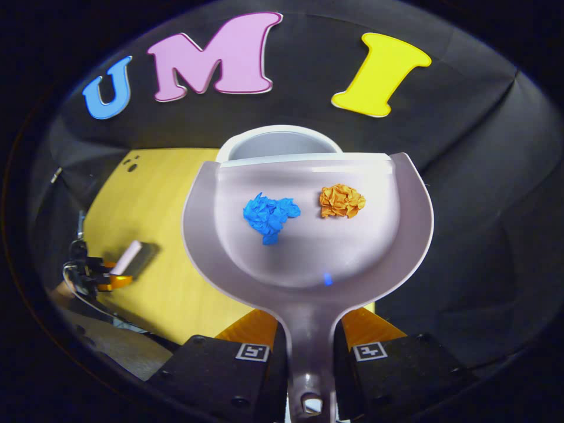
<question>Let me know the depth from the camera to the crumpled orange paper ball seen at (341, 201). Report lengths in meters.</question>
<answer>0.166 m</answer>
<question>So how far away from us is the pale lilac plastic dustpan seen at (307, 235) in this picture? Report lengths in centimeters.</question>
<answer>16.8 cm</answer>
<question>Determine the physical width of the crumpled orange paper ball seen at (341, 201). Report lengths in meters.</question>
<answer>0.044 m</answer>
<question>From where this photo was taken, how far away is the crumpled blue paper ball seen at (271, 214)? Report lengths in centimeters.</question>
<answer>17.0 cm</answer>
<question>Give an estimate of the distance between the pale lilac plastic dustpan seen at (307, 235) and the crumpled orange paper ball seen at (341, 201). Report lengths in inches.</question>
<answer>1.8 in</answer>
